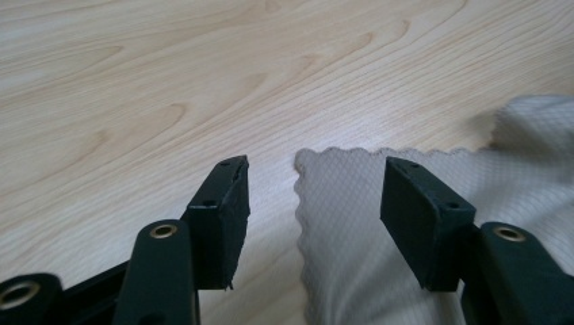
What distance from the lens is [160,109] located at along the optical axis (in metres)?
0.16

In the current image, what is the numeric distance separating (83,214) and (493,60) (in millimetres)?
257

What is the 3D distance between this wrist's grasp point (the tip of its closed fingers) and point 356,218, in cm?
3.7

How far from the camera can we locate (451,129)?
16.5 cm

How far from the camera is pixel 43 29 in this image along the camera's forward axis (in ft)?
0.61

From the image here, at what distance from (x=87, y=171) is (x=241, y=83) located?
0.09m

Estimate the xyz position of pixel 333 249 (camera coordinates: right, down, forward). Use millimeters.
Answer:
(20, 38, 129)

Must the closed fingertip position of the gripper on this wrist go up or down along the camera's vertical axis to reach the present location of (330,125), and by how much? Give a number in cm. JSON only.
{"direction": "up", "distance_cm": 2.8}

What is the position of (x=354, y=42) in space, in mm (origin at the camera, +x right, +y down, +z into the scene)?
(45, -81, 198)

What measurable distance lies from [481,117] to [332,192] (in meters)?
0.10

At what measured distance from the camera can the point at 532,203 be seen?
144 mm

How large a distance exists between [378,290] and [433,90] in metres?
0.12

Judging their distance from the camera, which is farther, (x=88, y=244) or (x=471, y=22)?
(x=471, y=22)

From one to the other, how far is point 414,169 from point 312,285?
0.07m

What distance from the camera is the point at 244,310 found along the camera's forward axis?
0.12 meters

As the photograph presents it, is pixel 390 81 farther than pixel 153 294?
Yes

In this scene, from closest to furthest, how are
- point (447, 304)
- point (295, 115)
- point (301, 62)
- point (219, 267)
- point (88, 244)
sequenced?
1. point (219, 267)
2. point (447, 304)
3. point (88, 244)
4. point (295, 115)
5. point (301, 62)

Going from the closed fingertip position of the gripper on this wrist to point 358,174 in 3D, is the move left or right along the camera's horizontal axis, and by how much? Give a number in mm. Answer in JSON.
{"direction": "right", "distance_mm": 26}

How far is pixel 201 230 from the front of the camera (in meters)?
0.07

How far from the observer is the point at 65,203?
0.13 metres

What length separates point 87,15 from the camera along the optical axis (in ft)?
0.65

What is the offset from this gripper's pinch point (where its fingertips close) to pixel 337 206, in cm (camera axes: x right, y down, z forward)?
(1.4, 1.3, 2.5)

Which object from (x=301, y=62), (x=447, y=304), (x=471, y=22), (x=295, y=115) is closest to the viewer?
(x=447, y=304)

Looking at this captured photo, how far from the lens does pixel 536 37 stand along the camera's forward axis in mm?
211

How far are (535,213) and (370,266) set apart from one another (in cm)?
8.9

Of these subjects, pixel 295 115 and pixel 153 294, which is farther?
pixel 295 115

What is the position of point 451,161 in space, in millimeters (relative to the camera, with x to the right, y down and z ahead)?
(87, -1, 155)
